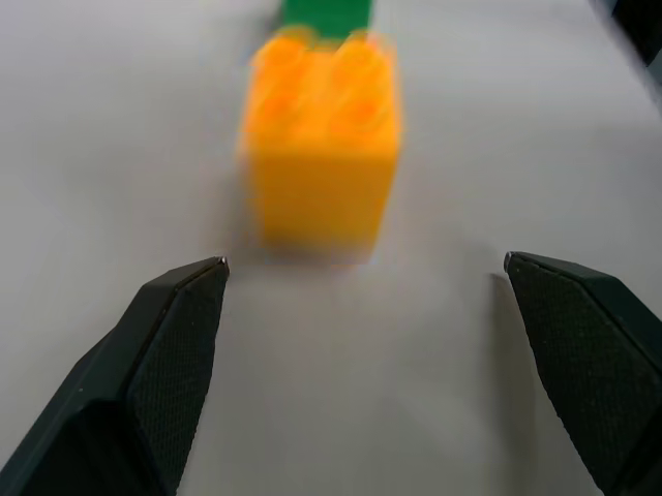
Can you tell how far pixel 266,177 is from the camera? 8.4 centimetres
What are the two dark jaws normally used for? They are normally used for gripping and holding objects.
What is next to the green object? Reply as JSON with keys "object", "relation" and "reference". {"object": "orange-yellow block", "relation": "next to", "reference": "green object"}
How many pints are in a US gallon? 8 pints
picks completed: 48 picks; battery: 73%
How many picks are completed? 48 picks have been completed.
Less than 4 centimetres between the lens and the yellow cube at 322,133? Answer yes or no. no
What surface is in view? It is a smooth, plain, light grey surface.
